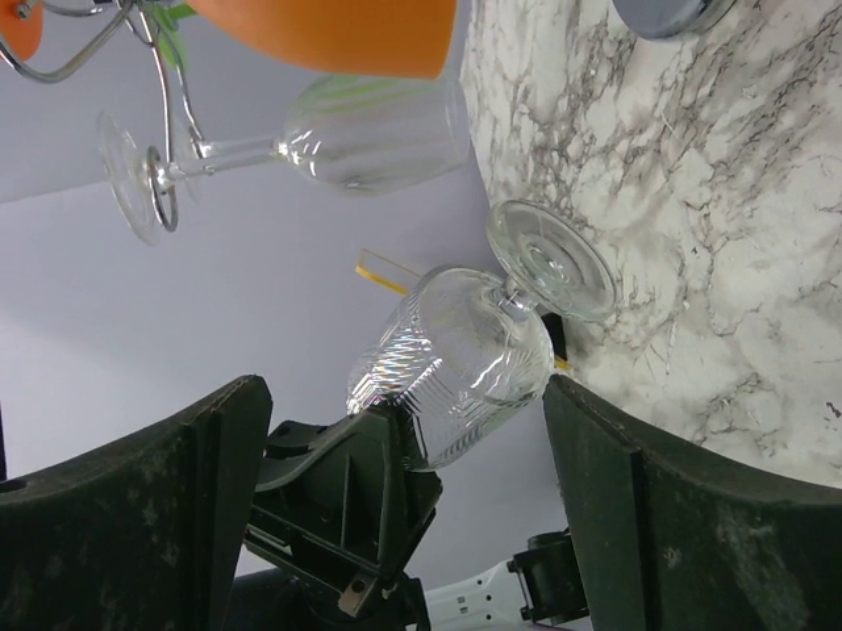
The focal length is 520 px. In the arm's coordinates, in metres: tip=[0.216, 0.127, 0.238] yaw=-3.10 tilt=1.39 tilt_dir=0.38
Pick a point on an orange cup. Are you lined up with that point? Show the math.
Orange cup: at (390, 38)
Spot straight below the gripper: right of the picture
Gap right in the picture: about -0.130 m
Gap up in the picture: about 0.005 m
Picture right, in the arm's axes = (cos(yaw), sin(yaw)) = (cos(-3.10), sin(-3.10)) = (-0.999, -0.042)
Picture up, in the arm's axes = (-sin(yaw), cos(yaw)) = (0.042, -0.999)
Move = gap right * picture right + gap up * picture up = -0.130 * (-0.999, -0.042) + 0.005 * (0.042, -0.999) = (0.130, 0.000) m
Target = tip + move = (0.216, 0.127) + (0.130, 0.000) = (0.346, 0.127) m
Length of the move = sqrt(0.130^2 + 0.000^2) = 0.130 m
Lined up (within 0.02 m)? 0.130 >= 0.02, so no
